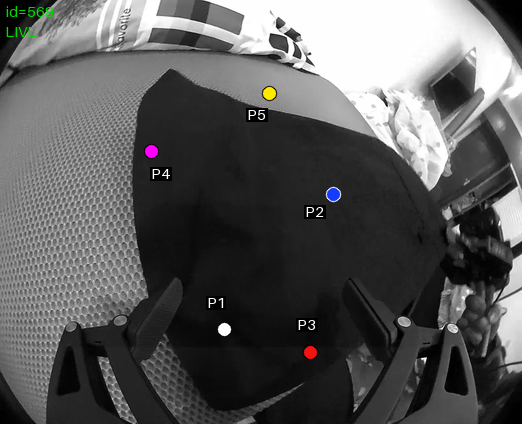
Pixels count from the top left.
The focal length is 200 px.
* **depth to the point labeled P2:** 0.186 m
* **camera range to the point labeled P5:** 0.270 m
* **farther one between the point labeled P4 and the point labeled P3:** the point labeled P4
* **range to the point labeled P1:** 0.109 m
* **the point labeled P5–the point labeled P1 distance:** 0.314 m
